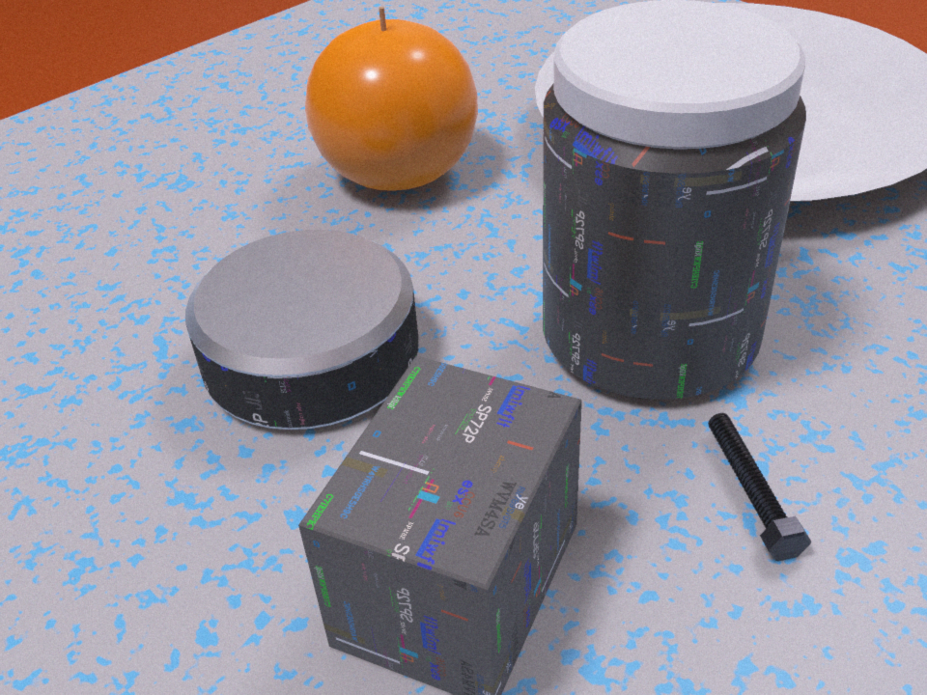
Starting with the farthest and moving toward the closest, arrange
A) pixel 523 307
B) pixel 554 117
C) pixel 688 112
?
1. pixel 523 307
2. pixel 554 117
3. pixel 688 112

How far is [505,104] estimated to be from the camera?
541mm

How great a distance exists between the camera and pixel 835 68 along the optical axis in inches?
20.97

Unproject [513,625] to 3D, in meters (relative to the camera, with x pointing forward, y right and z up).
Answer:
(0.274, 0.014, -0.077)

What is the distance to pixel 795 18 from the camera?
55.6cm

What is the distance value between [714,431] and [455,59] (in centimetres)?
20.9

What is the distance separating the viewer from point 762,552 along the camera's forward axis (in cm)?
31.3

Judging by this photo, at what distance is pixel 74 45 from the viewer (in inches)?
86.68

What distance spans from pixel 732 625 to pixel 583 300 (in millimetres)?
116

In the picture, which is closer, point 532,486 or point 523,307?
point 532,486

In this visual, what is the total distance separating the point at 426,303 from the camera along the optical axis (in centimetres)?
41.5

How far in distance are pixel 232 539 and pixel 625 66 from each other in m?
0.197

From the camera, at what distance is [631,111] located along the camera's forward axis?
0.955 ft

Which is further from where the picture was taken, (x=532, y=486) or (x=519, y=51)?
(x=519, y=51)

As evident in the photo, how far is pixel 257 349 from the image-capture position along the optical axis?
34.5 centimetres

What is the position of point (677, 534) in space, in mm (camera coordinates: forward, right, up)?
(320, 69, -60)

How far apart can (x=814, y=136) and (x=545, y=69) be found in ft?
0.460
